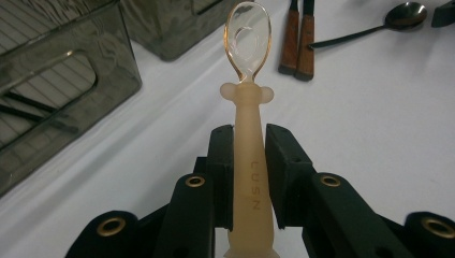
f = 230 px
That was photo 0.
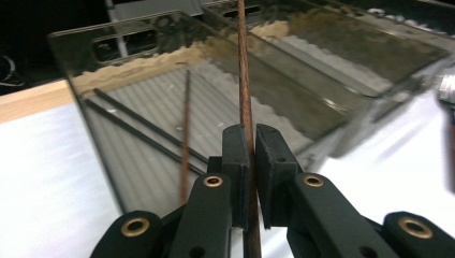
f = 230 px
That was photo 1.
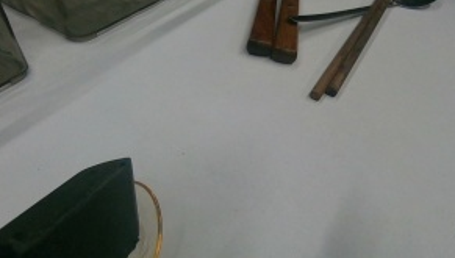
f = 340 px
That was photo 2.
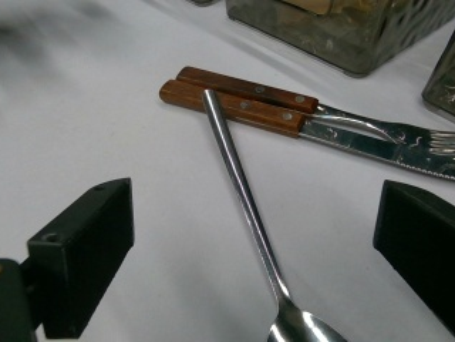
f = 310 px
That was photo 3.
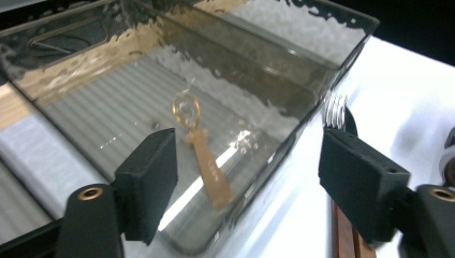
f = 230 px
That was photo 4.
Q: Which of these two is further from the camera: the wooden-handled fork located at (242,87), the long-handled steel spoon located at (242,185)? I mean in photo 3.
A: wooden-handled fork
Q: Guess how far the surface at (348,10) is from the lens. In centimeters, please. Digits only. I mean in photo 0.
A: 29.4
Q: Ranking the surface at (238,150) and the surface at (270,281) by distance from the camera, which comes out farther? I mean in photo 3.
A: surface at (238,150)
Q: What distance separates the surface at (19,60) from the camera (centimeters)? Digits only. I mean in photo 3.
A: 26.8
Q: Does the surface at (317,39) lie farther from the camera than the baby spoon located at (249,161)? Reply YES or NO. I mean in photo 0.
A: YES.
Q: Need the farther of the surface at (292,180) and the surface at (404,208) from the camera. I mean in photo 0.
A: surface at (404,208)
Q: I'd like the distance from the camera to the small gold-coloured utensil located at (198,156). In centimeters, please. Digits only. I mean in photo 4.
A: 23.2
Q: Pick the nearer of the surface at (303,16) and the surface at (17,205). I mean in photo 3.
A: surface at (17,205)
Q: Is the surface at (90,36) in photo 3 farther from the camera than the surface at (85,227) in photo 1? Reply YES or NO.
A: YES.
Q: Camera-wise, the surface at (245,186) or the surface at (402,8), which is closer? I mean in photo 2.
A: surface at (245,186)
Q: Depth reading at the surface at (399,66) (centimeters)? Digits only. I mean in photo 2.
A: 23.4
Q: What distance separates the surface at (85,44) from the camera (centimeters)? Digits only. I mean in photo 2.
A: 22.3
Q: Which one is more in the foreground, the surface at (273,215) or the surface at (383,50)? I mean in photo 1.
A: surface at (273,215)
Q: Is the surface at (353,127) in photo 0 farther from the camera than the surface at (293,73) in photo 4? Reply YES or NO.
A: NO.
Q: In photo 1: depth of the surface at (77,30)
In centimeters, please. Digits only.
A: 25.6
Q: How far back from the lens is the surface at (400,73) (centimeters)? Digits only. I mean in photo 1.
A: 28.6
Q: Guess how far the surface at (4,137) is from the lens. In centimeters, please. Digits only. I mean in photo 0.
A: 16.5
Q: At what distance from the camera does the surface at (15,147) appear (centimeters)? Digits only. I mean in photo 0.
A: 13.5
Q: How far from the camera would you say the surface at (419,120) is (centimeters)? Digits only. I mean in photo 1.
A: 28.0
